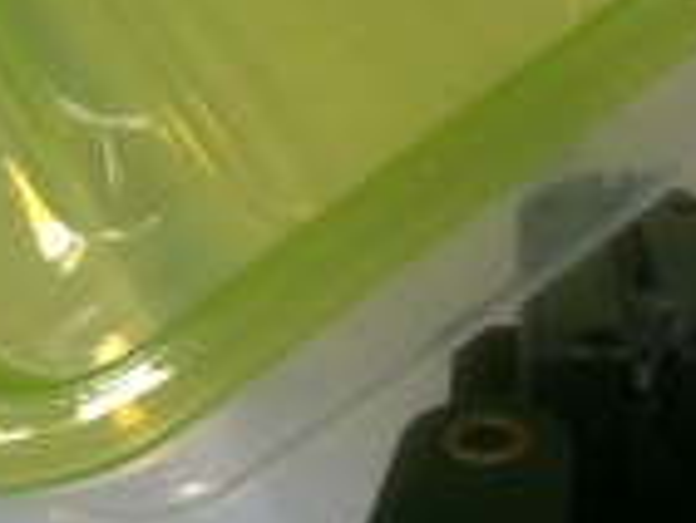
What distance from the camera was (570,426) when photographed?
77 millimetres

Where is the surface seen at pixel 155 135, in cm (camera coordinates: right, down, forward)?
(-2.3, -1.6, 13.7)

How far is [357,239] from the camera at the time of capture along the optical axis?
0.107m

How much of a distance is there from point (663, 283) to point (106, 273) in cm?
6.5

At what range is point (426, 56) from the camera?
0.135 metres

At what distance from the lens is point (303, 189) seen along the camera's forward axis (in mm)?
135

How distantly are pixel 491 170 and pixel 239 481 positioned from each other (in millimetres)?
38

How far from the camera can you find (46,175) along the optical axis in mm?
132

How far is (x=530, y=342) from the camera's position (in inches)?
3.12

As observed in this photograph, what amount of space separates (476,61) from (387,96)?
0.039ft

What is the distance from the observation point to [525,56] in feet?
0.414

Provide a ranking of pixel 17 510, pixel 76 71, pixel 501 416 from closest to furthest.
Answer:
pixel 501 416 < pixel 17 510 < pixel 76 71

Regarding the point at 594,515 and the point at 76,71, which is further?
the point at 76,71

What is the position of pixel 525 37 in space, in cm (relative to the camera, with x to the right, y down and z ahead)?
(2.2, -2.8, 13.2)

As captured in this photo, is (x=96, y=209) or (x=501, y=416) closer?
(x=501, y=416)

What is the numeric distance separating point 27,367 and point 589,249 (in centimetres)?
6.5

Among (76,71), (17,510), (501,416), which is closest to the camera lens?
(501,416)

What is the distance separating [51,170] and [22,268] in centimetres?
1.3

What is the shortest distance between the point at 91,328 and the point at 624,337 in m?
0.063

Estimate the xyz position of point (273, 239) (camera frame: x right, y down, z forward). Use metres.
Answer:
(-0.008, -0.003, 0.118)

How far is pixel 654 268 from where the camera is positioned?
0.085 meters

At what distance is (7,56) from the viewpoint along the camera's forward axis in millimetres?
146

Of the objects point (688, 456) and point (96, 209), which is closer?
point (688, 456)
